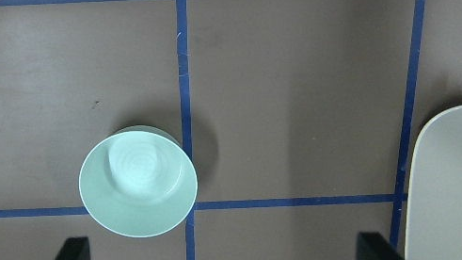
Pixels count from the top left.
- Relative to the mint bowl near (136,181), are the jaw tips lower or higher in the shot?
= lower
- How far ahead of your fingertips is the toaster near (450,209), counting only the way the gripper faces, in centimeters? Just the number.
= 32.2
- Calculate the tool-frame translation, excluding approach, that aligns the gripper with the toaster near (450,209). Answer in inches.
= right by 11.1, down by 4.6
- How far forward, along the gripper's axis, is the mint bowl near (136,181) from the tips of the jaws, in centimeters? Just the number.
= 32.1
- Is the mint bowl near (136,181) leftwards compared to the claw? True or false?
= true
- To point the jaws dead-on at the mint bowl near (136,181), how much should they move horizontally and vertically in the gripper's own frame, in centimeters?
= left by 7.0, down by 8.4
